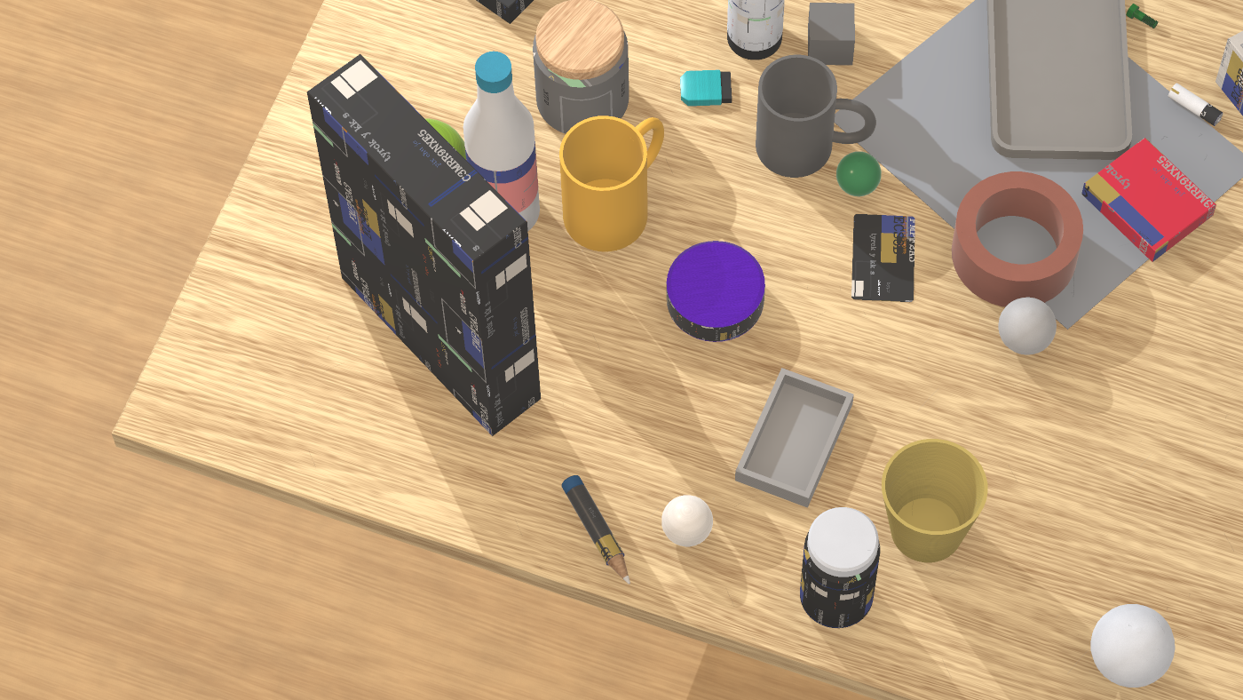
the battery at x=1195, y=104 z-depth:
2.78 meters
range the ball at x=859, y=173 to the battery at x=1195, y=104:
0.32 meters
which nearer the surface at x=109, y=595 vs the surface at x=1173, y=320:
The surface at x=1173, y=320
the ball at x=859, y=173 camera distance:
2.72 meters
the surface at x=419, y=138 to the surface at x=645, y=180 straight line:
0.31 meters
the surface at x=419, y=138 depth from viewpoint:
2.43 meters
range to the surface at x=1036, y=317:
2.64 meters
